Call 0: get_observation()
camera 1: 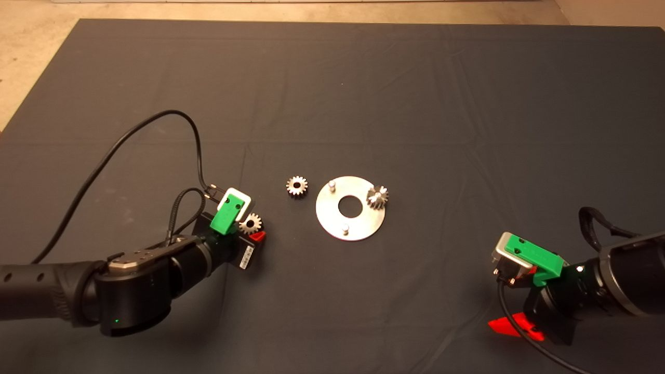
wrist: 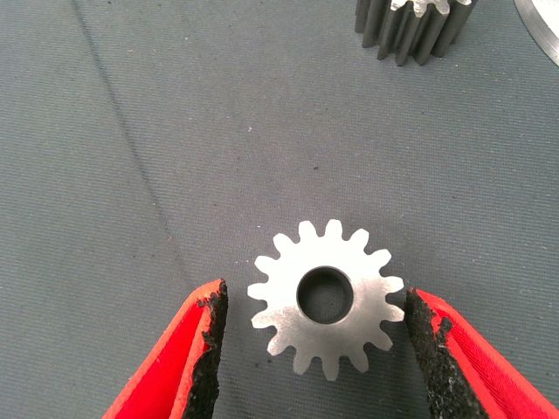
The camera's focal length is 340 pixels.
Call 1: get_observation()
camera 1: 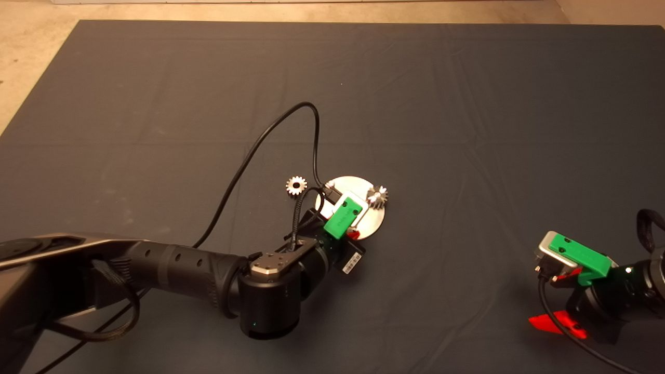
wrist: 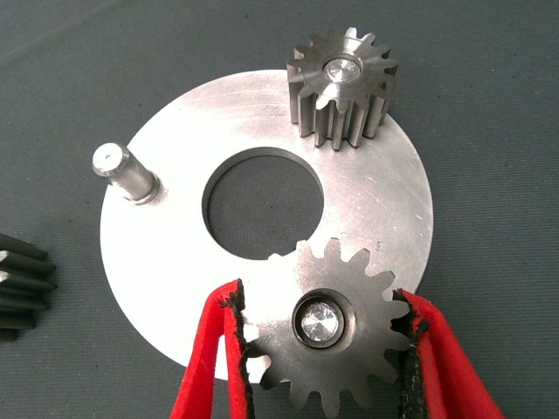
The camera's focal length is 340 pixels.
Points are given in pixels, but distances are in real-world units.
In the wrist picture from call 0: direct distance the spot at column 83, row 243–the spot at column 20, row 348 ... 1.6 in.
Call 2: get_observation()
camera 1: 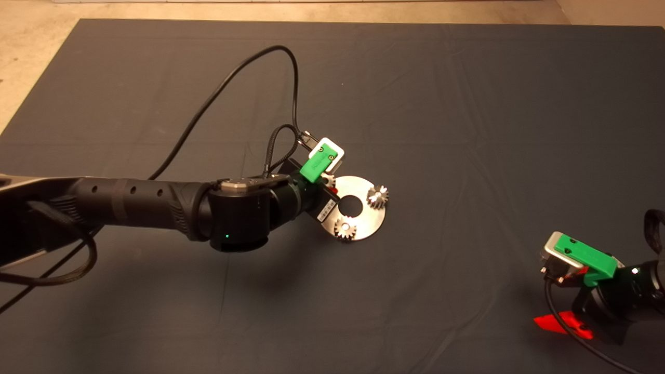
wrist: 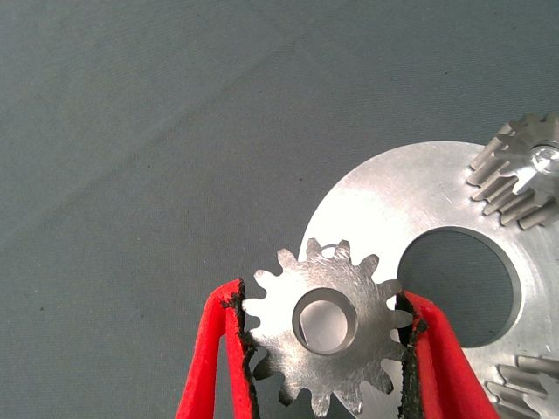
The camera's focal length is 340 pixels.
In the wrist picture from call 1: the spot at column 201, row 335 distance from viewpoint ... 2.9 in.
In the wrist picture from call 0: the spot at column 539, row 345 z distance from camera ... 4.2 in.
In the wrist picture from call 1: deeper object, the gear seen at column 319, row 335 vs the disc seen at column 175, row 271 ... The disc.
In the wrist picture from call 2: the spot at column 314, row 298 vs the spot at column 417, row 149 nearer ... The spot at column 314, row 298.
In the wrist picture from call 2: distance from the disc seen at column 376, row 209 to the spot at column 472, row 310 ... 2.3 in.
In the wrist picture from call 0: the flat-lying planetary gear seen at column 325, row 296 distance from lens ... 4.4 in.
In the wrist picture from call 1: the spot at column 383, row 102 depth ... 4.9 in.
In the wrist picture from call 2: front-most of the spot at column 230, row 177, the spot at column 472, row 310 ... The spot at column 472, row 310.
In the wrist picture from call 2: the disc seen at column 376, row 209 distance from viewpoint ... 5.9 in.
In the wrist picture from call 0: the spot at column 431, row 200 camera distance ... 4.7 in.
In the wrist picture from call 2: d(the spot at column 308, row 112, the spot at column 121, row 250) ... 4.5 in.
